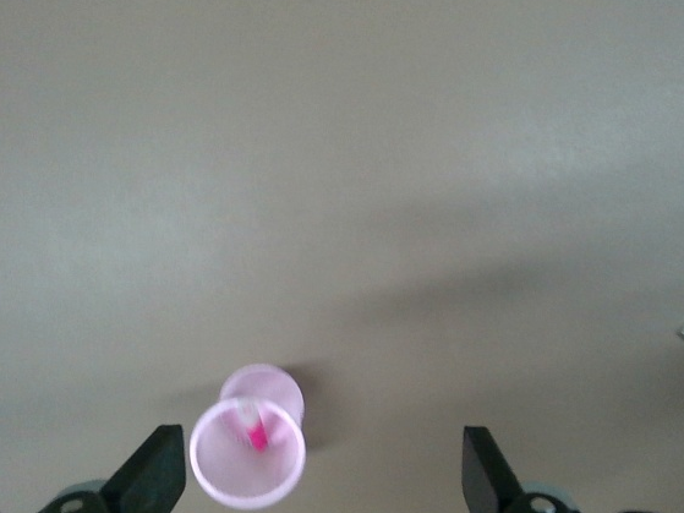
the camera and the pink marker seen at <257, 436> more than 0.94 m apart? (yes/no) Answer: no
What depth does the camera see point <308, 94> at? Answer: 0.450 m
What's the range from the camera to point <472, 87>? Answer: 0.457 m
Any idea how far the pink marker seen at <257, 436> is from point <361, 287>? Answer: 0.174 m
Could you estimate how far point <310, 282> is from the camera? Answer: 0.463 m
